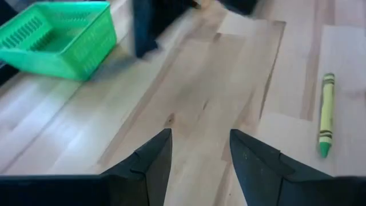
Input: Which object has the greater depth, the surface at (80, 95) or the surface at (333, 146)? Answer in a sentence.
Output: Comparing the surface at (333, 146) and the surface at (80, 95), the more distant object is the surface at (80, 95).
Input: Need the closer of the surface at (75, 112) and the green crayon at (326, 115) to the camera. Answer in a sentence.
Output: Out of the surface at (75, 112) and the green crayon at (326, 115), closest to the camera is the green crayon at (326, 115).
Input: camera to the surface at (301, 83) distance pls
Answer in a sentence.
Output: The surface at (301, 83) lies at roughly 19.4cm from the camera.
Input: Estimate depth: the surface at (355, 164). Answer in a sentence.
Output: The surface at (355, 164) sits 14.3cm from the camera.
